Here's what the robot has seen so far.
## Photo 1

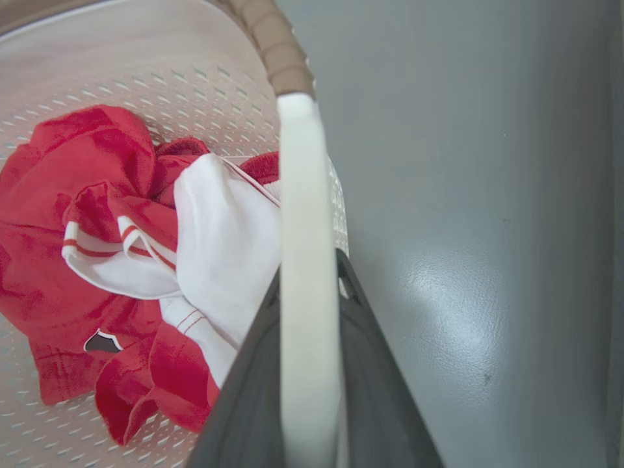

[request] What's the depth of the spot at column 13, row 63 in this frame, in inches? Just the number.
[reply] 4.9
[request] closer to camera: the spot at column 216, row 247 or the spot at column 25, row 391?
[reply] spot at column 216, row 247
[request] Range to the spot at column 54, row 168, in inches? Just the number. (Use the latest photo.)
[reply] 6.3
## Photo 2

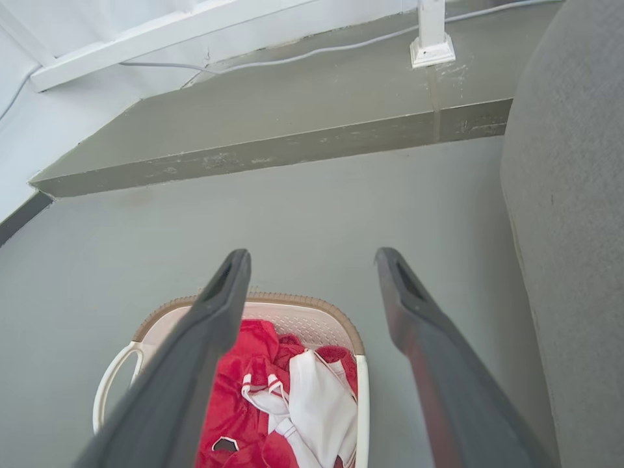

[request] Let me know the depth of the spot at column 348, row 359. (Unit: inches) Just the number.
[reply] 15.4
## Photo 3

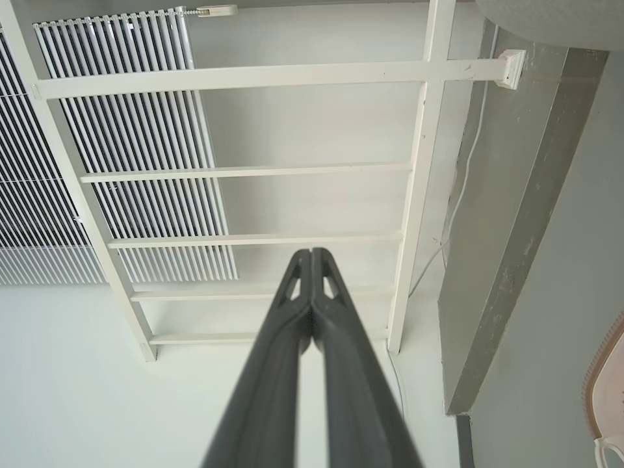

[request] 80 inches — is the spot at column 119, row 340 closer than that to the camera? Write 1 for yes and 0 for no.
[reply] 1
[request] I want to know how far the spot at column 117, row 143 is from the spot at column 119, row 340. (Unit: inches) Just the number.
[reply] 28.8
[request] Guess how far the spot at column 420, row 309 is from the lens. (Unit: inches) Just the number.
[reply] 44.0
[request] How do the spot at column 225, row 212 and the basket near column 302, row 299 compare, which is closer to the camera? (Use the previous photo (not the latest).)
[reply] basket near column 302, row 299
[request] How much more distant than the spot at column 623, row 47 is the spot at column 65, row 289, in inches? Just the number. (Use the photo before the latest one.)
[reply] 18.9
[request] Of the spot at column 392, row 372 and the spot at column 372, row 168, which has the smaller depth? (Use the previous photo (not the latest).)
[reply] spot at column 392, row 372
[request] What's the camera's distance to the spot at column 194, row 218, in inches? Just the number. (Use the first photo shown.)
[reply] 6.0
